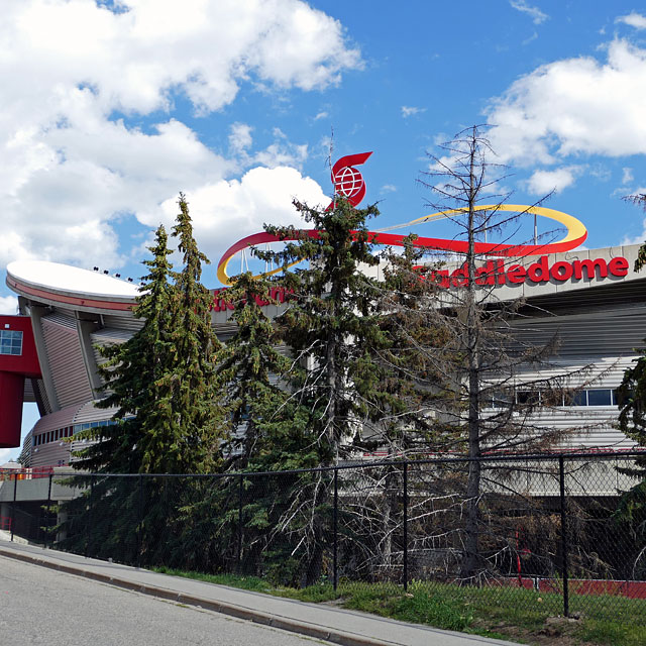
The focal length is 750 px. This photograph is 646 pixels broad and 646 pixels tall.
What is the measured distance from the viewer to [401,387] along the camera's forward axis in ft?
61.8

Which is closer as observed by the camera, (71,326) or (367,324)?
(367,324)

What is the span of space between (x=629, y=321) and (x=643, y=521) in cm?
2309

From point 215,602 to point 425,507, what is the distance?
18.0ft

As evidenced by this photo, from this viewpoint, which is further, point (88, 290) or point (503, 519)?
point (88, 290)

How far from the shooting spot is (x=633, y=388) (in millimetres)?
17547

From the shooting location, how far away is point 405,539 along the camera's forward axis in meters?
10.4

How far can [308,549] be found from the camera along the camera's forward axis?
50.5ft

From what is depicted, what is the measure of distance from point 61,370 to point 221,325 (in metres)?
21.6

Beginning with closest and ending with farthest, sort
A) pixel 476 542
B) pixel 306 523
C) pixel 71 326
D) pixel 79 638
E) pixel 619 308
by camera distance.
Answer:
pixel 79 638 < pixel 476 542 < pixel 306 523 < pixel 619 308 < pixel 71 326

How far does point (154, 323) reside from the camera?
80.8 feet

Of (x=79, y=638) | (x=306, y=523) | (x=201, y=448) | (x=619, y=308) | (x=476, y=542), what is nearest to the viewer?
(x=79, y=638)

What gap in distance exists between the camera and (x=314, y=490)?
16156 millimetres

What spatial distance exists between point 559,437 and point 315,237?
8293 millimetres

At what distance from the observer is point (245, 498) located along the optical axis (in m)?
17.9

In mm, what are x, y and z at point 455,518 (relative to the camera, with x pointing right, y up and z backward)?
(2496, -3672, -14109)

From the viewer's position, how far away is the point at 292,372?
59.6ft

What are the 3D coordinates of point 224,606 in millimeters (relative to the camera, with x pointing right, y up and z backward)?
(-1390, -4000, -10602)

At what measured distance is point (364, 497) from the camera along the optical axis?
15.9m

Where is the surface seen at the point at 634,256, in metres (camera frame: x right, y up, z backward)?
(13.38, 2.84, -32.25)

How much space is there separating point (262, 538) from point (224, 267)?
36.2 m

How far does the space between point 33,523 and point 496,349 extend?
30073mm

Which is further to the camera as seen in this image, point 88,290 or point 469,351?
point 88,290
